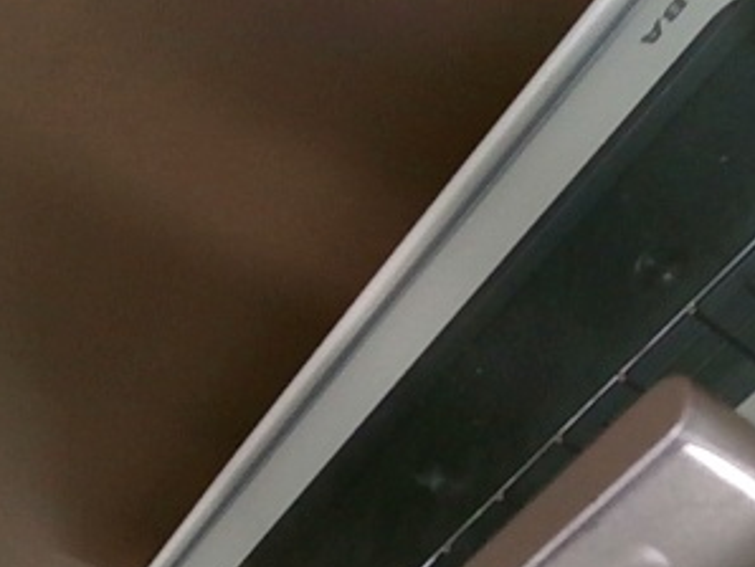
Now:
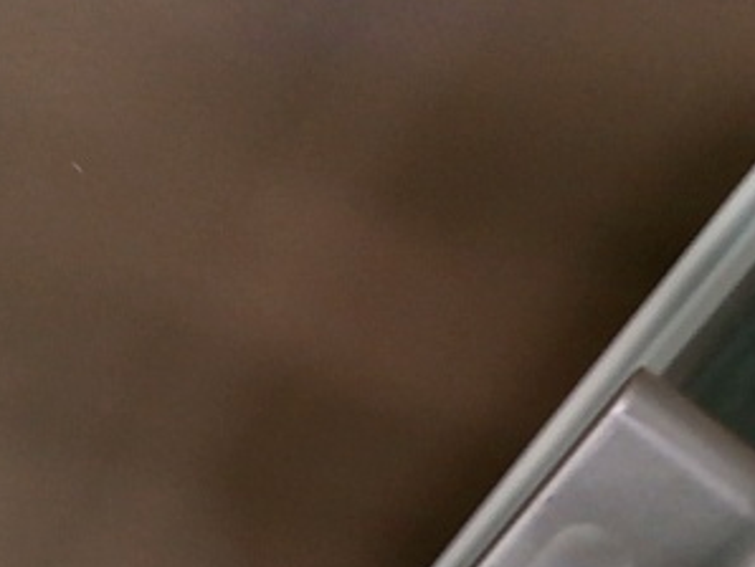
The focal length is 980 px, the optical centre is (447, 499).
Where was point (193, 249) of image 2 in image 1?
out of view
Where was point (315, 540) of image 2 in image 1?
[129, 393]
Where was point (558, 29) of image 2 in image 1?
out of view
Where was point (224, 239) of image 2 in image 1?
[8, 31]
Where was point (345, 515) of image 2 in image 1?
[162, 366]
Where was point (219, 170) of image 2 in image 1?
out of view
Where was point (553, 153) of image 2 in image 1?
out of view
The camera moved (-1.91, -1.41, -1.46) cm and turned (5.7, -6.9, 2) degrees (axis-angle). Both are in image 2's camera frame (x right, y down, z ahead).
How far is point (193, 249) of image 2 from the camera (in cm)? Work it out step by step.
Match in image 1: out of view, so can't triangulate
Depth ≈ 27.6 cm
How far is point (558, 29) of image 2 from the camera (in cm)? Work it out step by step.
Match in image 1: out of view, so can't triangulate
Depth ≈ 25.0 cm
